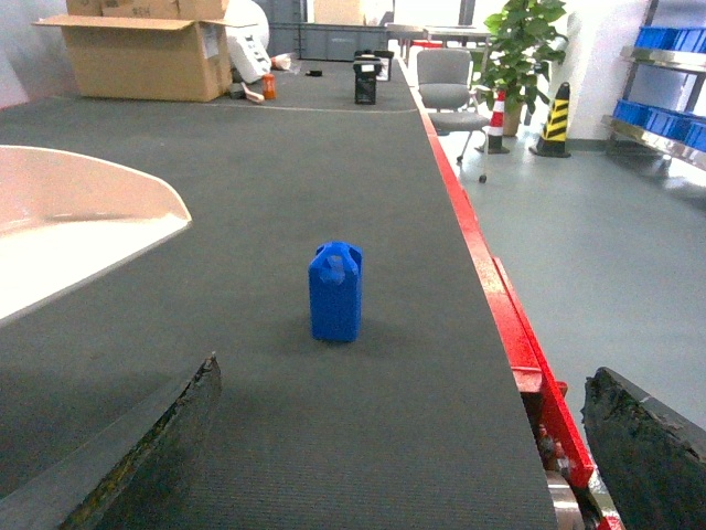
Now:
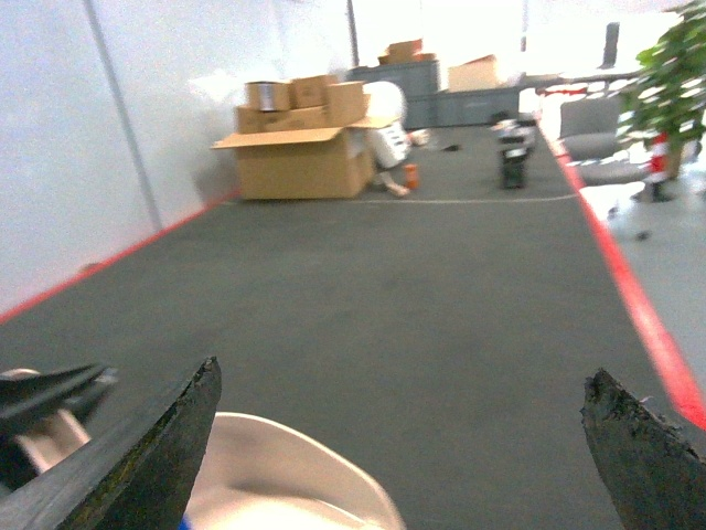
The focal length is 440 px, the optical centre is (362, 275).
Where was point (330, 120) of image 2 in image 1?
[181, 12]
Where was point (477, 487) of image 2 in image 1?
[295, 275]
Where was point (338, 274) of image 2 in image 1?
[184, 153]
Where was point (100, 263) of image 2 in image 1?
out of view
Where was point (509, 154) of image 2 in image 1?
[362, 68]
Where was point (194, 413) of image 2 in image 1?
on the gripper
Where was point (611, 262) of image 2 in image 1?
[435, 152]
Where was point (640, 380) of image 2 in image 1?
[438, 216]
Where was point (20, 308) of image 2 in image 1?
out of view
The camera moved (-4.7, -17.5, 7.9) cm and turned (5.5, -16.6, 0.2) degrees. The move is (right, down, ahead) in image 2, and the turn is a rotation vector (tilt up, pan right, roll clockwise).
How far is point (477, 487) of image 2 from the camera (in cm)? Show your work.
Match in image 1: (295, 275)
Lens distortion: small
Without the rotation = (295, 275) rotated by (-5.5, 16.6, -0.2) degrees = (424, 318)
Disparity in y = 318 - 487 = -169 px
Pixels from centre = 318 - 275 = 43 px
Depth = (focal length * move down - pixels from centre * move ahead) / disparity = (440 * (-17.5) - 43 * 7.9) / (-169) = (-7700 - 339.7) / (-169) = -8039.7 / (-169) = 47.6 cm
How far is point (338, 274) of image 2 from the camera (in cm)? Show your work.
Match in image 1: (184, 153)
Lens distortion: small
Without the rotation = (184, 153) rotated by (-5.5, 16.6, -0.2) degrees = (322, 205)
Disparity in y = 205 - 274 = -69 px
Pixels from centre = 205 - 275 = -70 px
Depth = (focal length * move down - pixels from centre * move ahead) / disparity = (440 * (-17.5) - (-70) * 7.9) / (-69) = (-7700 - (-553)) / (-69) = -7147 / (-69) = 103.6 cm
